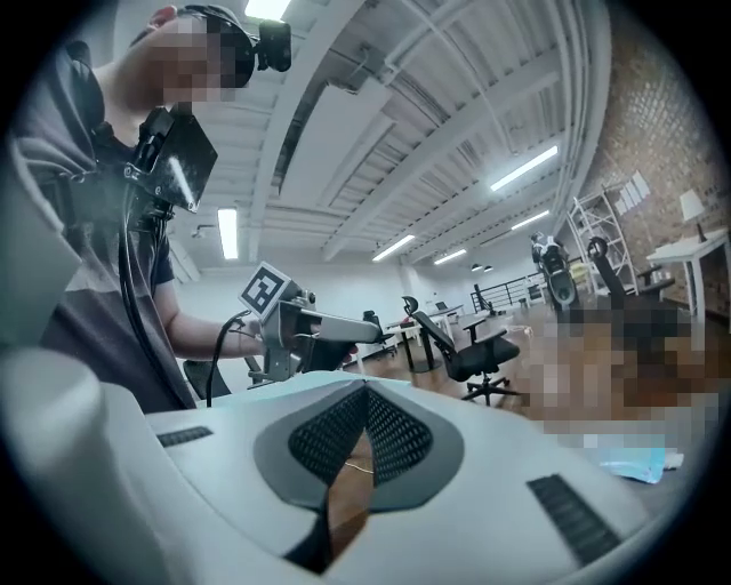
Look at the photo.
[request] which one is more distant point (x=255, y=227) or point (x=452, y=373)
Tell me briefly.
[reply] Point (x=255, y=227), I'd say.
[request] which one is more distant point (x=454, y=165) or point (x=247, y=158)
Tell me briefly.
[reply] Point (x=454, y=165), I'd say.
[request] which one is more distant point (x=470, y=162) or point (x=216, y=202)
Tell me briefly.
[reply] Point (x=470, y=162), I'd say.
